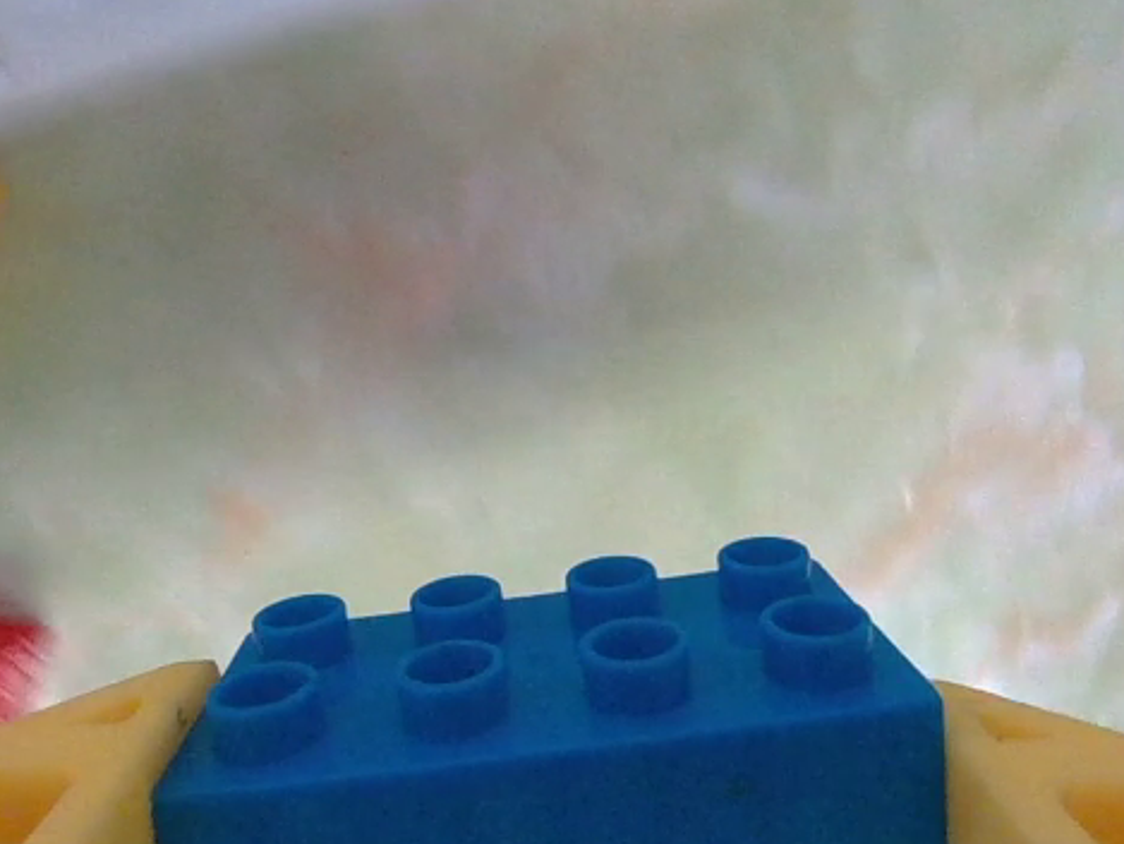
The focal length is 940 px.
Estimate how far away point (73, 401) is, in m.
0.162
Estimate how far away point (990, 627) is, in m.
0.172
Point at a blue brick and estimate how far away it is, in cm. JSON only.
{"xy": [629, 758], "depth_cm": 7.3}
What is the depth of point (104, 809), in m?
0.067
